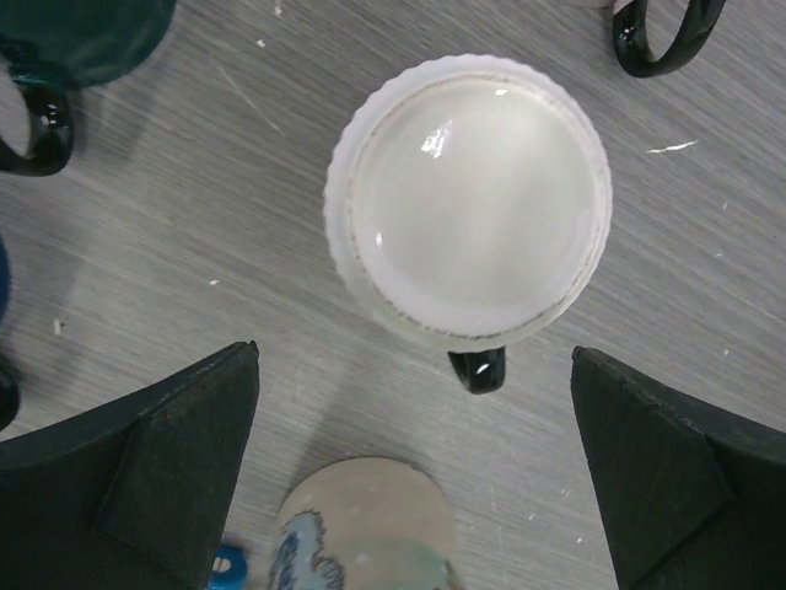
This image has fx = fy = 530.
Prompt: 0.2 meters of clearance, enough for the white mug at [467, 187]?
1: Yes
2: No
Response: 1: Yes

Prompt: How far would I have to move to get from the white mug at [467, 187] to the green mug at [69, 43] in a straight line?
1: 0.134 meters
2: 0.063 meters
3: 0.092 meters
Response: 1: 0.134 meters

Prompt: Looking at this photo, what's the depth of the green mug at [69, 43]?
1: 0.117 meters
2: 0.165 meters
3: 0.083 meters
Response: 2: 0.165 meters

